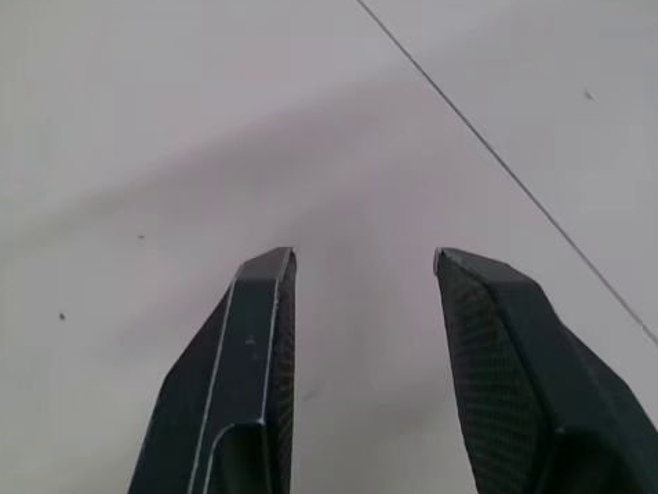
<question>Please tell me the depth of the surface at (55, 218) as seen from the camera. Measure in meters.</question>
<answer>approx. 0.151 meters</answer>
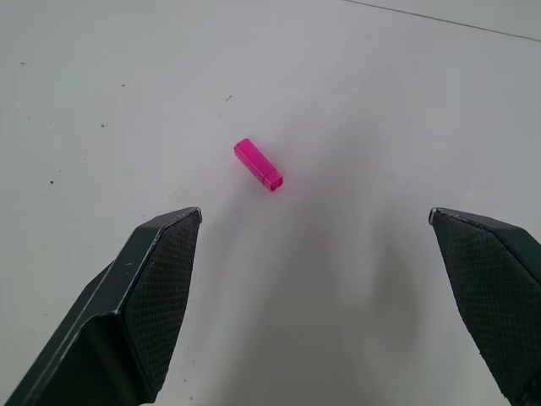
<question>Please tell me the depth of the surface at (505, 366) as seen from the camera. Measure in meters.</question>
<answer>approx. 0.069 meters</answer>
